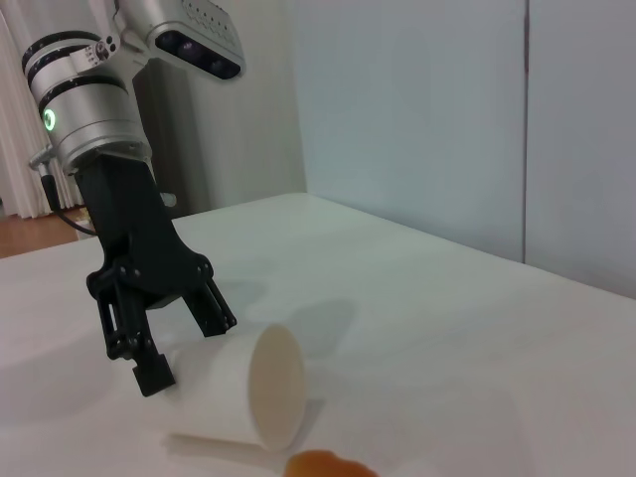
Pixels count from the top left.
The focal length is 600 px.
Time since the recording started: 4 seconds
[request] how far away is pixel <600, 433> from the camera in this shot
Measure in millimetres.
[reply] The camera is 339 millimeters from pixel <600, 433>.
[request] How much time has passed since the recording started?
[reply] 4 seconds have passed since the recording started.
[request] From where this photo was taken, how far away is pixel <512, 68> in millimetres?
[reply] Depth: 526 millimeters.
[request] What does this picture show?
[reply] A robot arm with a black gripper is reaching down to a white cup-like object lying on its side on a white table, with part of an orange object at the bottom edge.
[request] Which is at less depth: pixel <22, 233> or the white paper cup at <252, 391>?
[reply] The white paper cup at <252, 391> is closest.
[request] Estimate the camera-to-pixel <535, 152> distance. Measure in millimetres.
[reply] It's about 530 millimeters away.
